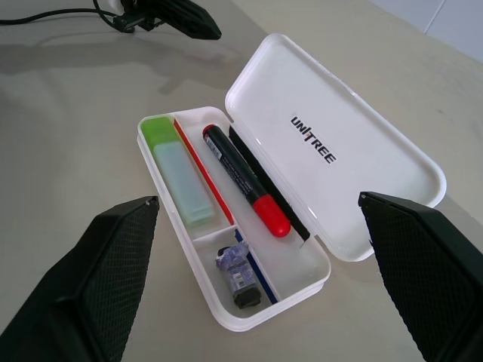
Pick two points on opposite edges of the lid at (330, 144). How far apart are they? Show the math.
Actual span ≈ 9.1 cm
Opposite edges: (285, 196), (366, 104)
Span in pixels = sqrt((366 - 285)^2 + (196 - 104)^2) = 123 px
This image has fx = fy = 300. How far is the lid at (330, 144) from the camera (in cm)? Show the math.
Distance from the camera = focal length * actual span / span in pixels = 300 * 9.1 / 123 = 22.2 cm
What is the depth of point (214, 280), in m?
0.196
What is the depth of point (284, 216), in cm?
23.2
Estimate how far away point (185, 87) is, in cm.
33.5
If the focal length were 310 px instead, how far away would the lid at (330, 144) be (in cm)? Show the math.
Distance from the camera = focal length * actual span / span in pixels = 310 * 9.1 / 123 = 22.9 cm
